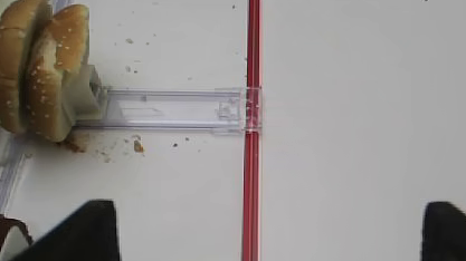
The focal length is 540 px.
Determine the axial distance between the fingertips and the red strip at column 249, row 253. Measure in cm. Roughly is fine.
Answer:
18 centimeters
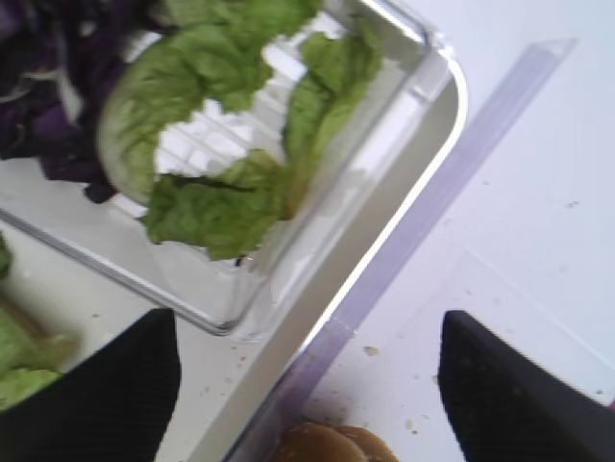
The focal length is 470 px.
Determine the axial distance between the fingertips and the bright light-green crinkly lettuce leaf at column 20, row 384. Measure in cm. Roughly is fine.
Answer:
6 centimeters
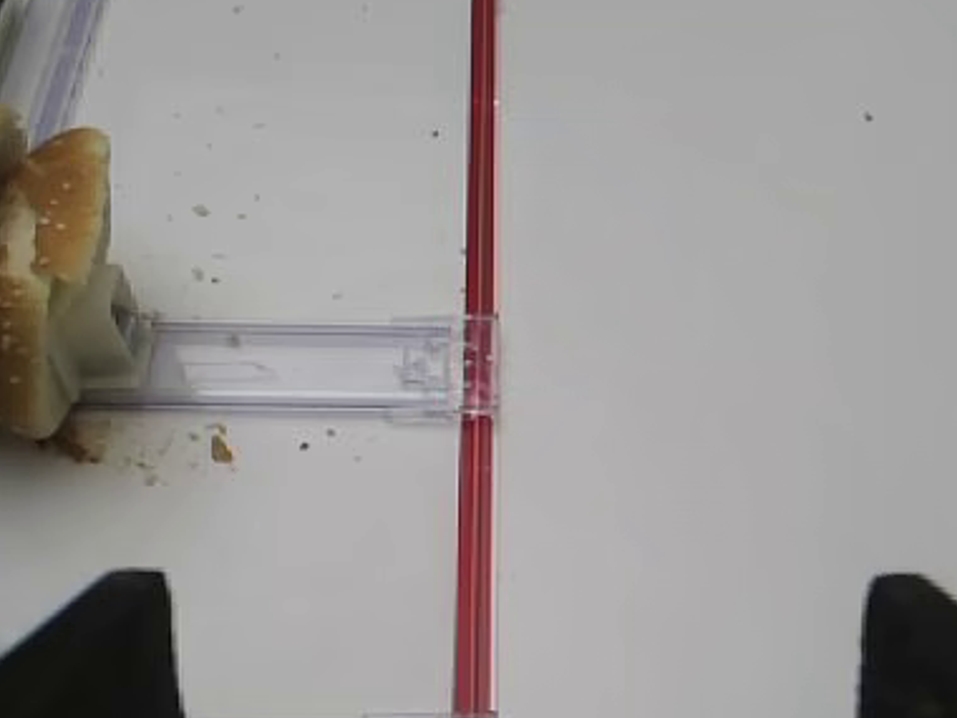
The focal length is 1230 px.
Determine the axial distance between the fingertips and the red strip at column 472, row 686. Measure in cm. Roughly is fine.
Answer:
18 centimeters
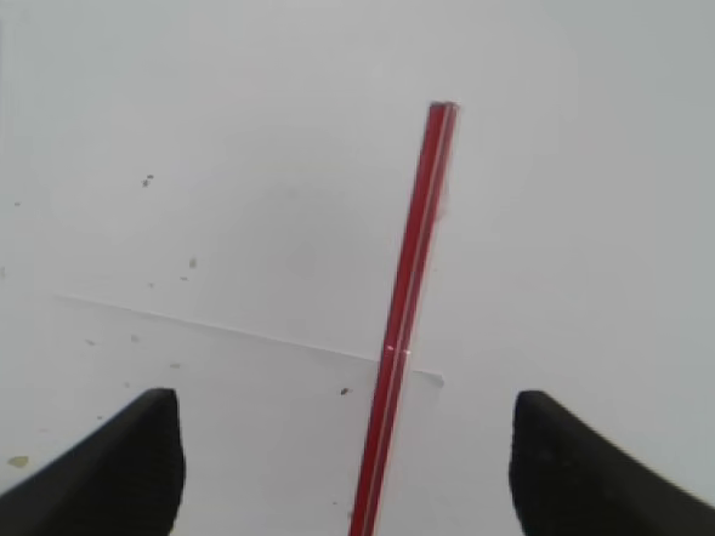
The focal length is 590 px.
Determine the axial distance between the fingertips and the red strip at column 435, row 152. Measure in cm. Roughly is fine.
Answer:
12 centimeters
